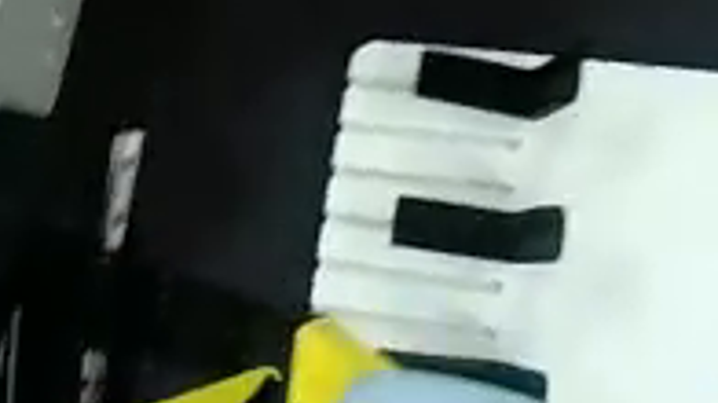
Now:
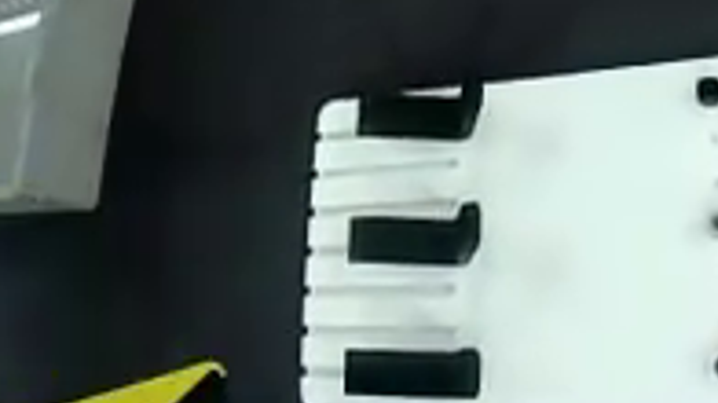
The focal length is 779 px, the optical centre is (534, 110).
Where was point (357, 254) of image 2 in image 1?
[401, 237]
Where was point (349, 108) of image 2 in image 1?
[403, 55]
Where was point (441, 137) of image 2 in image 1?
[513, 114]
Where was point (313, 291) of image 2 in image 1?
[326, 264]
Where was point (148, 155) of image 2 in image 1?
[127, 61]
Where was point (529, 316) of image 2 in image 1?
[587, 329]
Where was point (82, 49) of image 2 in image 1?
out of view
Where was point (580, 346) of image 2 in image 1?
[637, 368]
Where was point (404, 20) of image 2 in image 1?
out of view
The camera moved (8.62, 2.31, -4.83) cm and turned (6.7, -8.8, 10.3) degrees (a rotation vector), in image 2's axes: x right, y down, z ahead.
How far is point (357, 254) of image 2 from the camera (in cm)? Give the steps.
Same point in image 1: (401, 237)
Lens distortion: small
Corrected for the turn = (401, 237) rotated by (-6.7, 8.8, -10.3) degrees = (553, 342)
Shift in x = 553 - 357 = 196 px
Pixels from centre = 553 - 534 = 19 px
Depth = (focal length · move right - pixels from centre · move ahead) / shift = (779 · 8.62 - 19 · (-4.83)) / 196 = (6714.98 - (-91.77)) / 196 = 6806.75 / 196 = 34.7 cm
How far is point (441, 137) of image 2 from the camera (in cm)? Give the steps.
Same point in image 1: (513, 114)
Lens distortion: small
Corrected for the turn = (513, 114) rotated by (-6.7, 8.8, -10.3) degrees = (642, 199)
Shift in x = 642 - 441 = 201 px
Pixels from centre = 642 - 534 = 108 px
Depth = (focal length · move right - pixels from centre · move ahead) / shift = (779 · 8.62 - 108 · (-4.83)) / 201 = (6714.98 - (-521.64)) / 201 = 7236.62 / 201 = 36.0 cm
